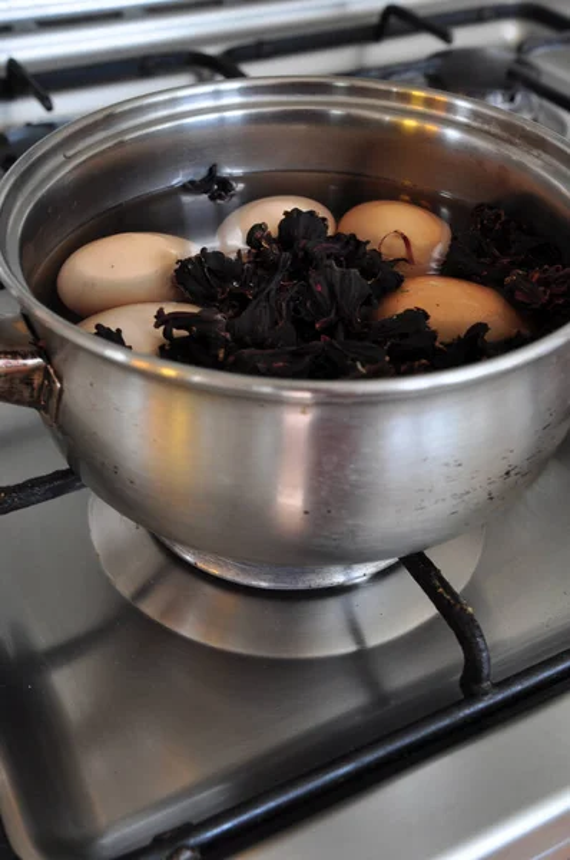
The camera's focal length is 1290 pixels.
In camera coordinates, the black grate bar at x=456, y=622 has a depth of 41 centimeters.
